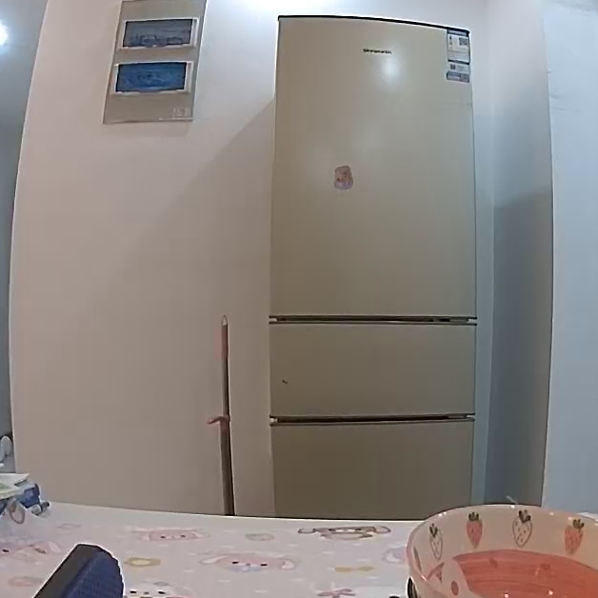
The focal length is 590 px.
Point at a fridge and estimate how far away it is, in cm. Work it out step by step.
Location: (374, 244)
Endpoints: (271, 267), (475, 267)
Apparent size = 475 - 271 = 204 px
Real size ~ 50.3 cm
Distance from the camera = focal length * real size / apparent size = 590 * 50.3 / 204 = 145.5 cm
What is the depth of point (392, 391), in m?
1.42
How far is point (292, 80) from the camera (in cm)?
132.2
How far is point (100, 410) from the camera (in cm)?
175.5
